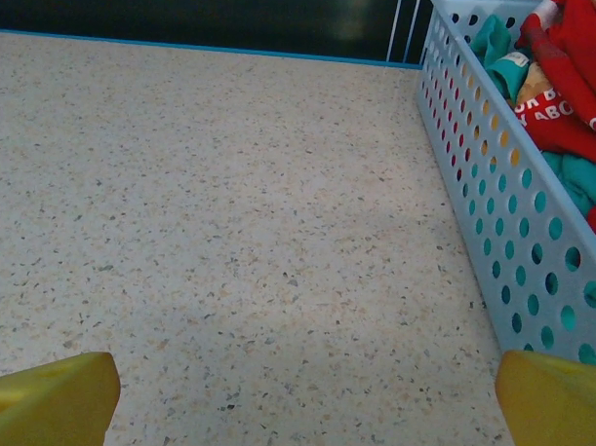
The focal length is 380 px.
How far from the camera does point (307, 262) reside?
0.699 ft

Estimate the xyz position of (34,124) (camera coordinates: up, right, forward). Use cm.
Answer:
(7.6, -20.3, 29.5)

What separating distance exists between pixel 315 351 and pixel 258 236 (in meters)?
0.08

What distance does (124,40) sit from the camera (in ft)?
1.35

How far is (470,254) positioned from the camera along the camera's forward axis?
0.21m

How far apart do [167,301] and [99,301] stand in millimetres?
33

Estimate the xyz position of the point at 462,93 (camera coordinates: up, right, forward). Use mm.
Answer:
(77, 98, 226)

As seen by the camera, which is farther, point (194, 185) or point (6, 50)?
point (6, 50)

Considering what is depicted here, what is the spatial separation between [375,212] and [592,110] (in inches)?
4.85

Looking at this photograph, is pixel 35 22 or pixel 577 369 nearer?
pixel 577 369

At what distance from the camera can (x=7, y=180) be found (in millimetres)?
250

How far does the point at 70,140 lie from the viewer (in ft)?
0.93

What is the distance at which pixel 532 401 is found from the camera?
0.08 meters

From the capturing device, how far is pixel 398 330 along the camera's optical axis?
0.18 meters

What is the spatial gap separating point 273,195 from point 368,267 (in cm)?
8.0

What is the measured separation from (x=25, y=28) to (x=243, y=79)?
29.6cm

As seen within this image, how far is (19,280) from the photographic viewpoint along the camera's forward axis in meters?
0.20

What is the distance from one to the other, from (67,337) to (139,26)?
383 mm

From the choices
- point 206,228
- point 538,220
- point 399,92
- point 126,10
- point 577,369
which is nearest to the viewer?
point 577,369

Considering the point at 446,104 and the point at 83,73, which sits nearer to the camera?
the point at 446,104

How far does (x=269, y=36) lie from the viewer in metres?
0.42

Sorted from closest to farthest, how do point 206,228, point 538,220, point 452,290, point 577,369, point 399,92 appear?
point 577,369
point 538,220
point 452,290
point 206,228
point 399,92

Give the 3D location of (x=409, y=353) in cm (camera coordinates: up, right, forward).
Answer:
(-6.2, 5.2, 17.7)
